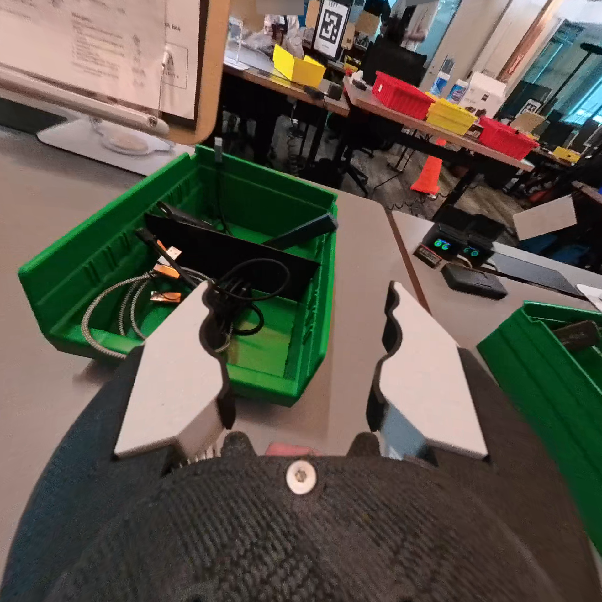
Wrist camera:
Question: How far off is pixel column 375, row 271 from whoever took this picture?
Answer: Approx. 458 millimeters

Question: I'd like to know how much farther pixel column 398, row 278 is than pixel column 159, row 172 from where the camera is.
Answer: Approx. 183 millimeters

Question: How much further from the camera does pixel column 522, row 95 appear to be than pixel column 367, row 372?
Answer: Approx. 4110 millimeters

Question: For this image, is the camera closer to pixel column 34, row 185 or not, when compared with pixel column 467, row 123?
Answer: Yes

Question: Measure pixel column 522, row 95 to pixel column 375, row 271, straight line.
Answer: Approx. 6498 millimeters

